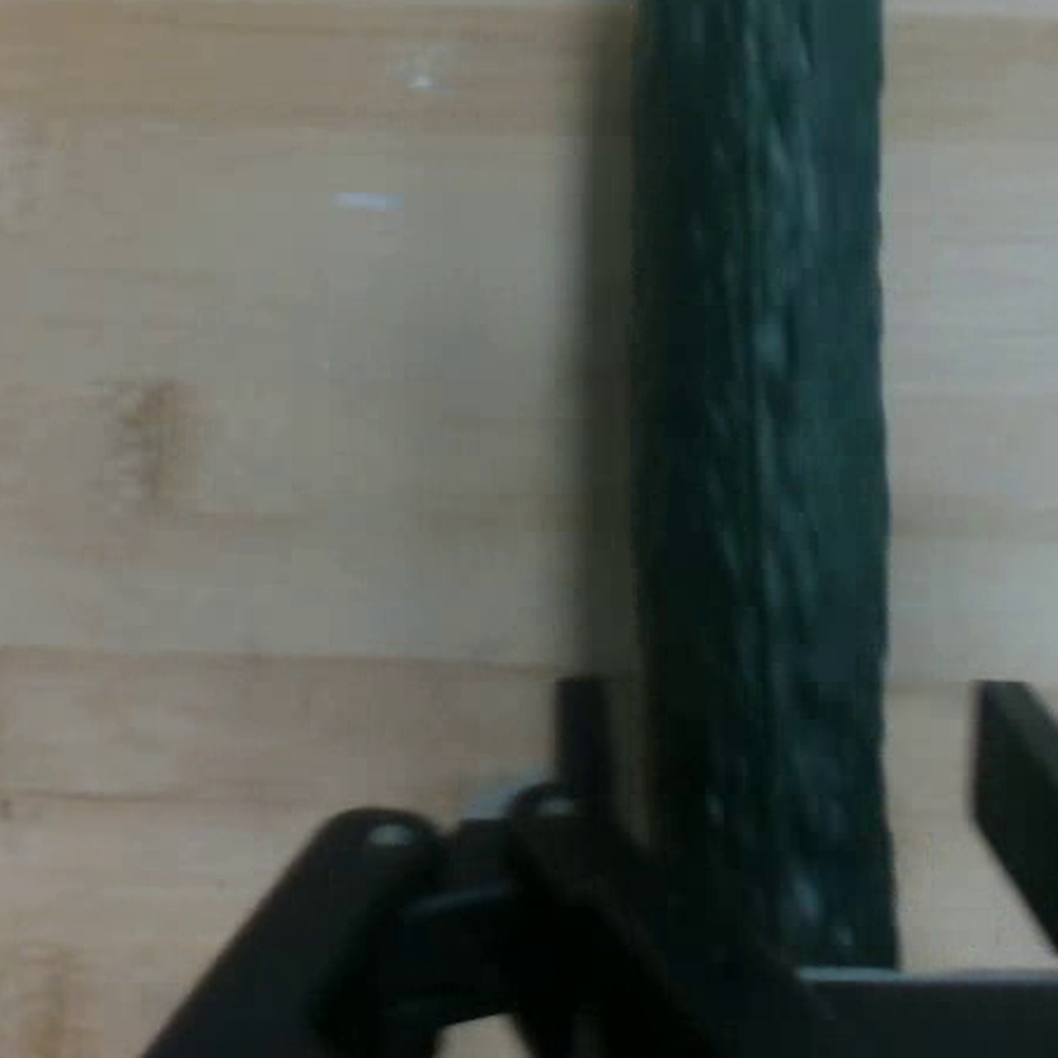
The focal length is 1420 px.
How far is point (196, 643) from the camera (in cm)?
23.9
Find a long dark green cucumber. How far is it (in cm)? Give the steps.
Position in the image: (760, 487)
Endpoints: (636, 450), (885, 445)
Size in pixels = √((885 − 636)² + (450 − 445)²) = 249 px
Actual size ≈ 3.5 cm
Depth = focal length × actual size ÷ size in pixels = 1420 × 3.5 ÷ 249 = 20.0 cm
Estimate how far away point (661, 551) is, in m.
0.20
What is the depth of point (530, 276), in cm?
24.9
